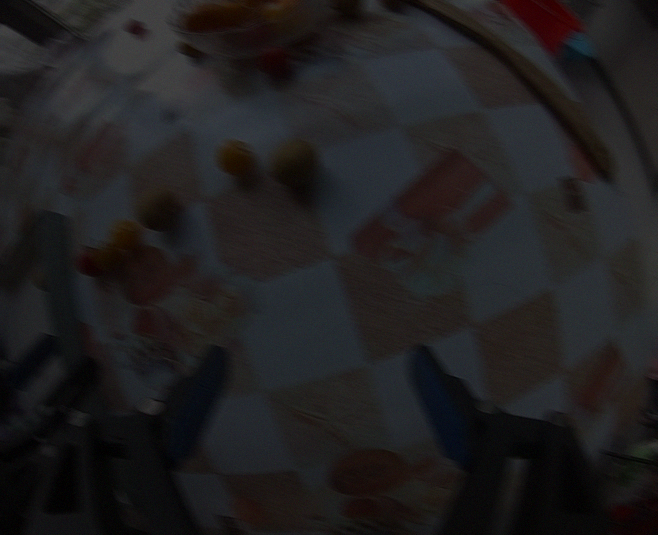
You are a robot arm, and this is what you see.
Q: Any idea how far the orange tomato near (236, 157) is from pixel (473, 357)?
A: 0.183 m.
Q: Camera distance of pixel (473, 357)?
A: 0.145 m.
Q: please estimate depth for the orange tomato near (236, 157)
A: 0.146 m.
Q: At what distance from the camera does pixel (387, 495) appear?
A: 0.141 m.
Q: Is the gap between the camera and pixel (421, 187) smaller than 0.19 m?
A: Yes.
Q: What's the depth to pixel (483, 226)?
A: 0.147 m.
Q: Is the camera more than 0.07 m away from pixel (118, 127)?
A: Yes.
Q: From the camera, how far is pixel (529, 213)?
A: 0.144 m.
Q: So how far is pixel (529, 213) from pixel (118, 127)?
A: 0.340 m.
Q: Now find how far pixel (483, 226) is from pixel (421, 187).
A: 0.044 m.
